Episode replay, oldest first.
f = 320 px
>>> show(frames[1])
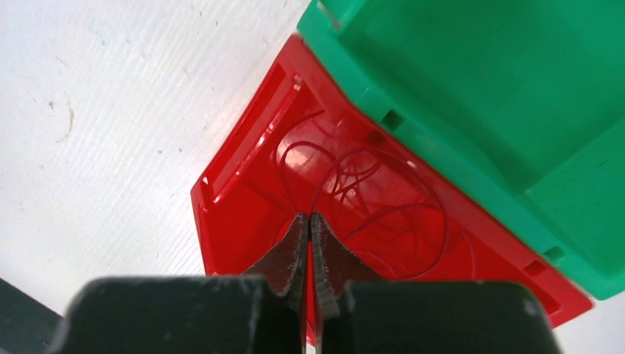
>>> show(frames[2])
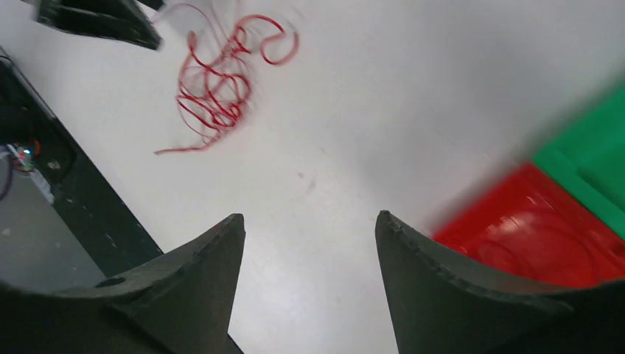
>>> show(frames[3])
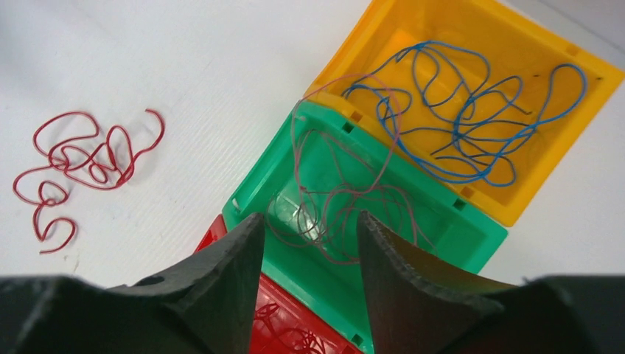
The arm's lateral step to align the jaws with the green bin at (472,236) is 11.1 cm to the right.
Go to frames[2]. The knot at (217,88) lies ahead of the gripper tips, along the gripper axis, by 21.3 cm.
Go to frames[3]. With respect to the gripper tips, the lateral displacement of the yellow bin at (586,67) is 17.2 cm to the right.
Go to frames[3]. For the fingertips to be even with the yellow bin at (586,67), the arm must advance 9.9 cm.
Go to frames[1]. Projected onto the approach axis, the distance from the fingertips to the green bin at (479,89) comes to 7.0 cm.
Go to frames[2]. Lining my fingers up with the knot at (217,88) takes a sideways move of 10.2 cm to the left.
